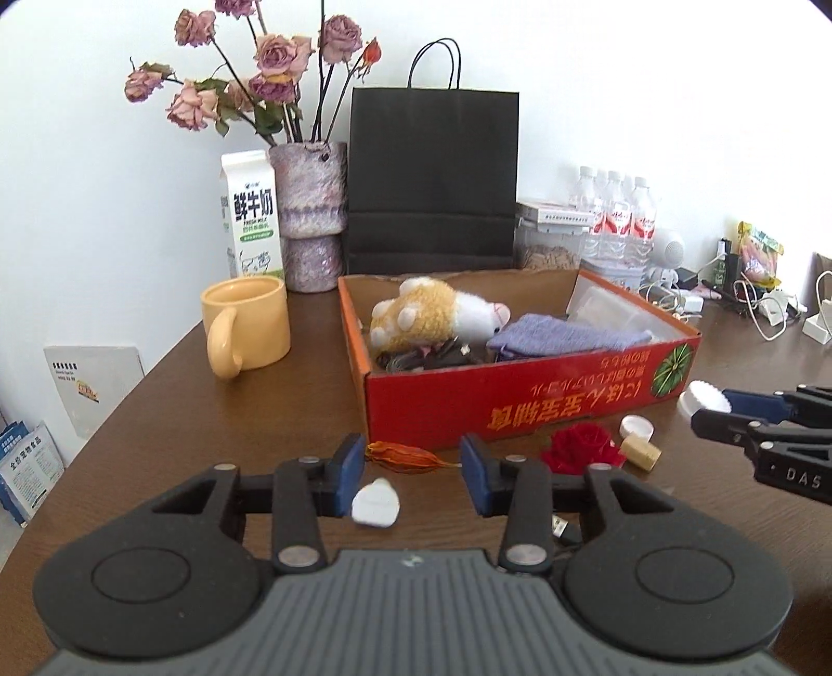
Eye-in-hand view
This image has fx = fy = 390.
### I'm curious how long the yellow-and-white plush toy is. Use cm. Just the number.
13.3

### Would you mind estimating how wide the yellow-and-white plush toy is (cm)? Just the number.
5.7

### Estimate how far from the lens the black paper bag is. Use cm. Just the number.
52.5

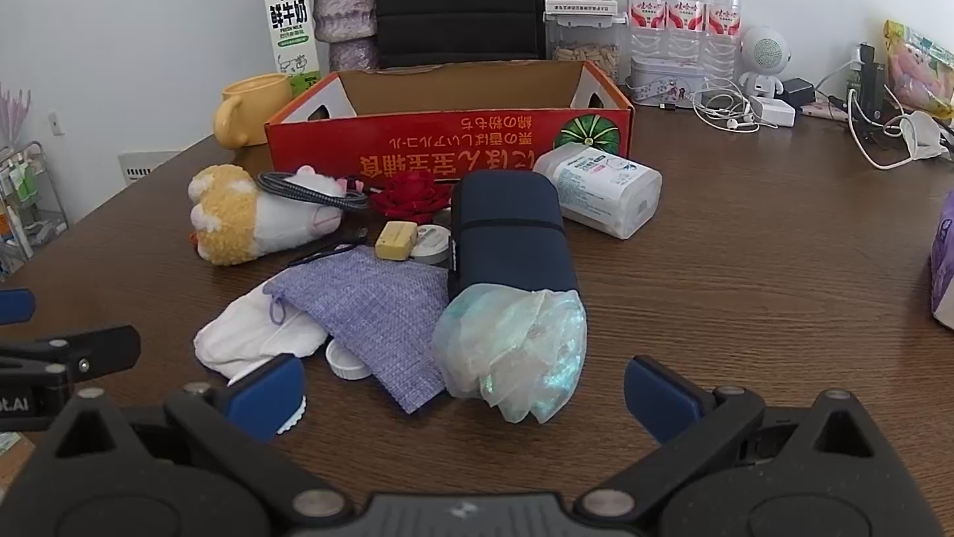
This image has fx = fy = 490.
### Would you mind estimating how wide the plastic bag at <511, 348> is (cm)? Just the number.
6.5

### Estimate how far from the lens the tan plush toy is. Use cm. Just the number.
32.4

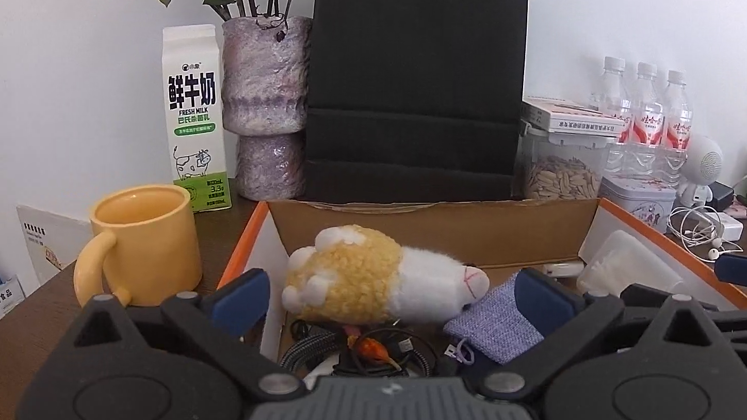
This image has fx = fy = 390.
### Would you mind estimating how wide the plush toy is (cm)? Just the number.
4.9

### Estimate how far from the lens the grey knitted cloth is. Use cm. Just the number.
21.6

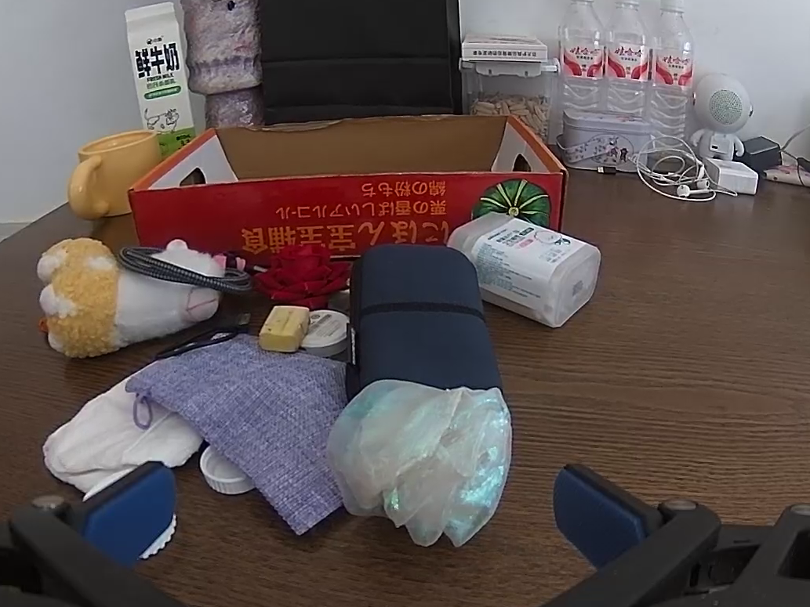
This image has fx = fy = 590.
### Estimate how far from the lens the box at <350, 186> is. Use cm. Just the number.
40.2

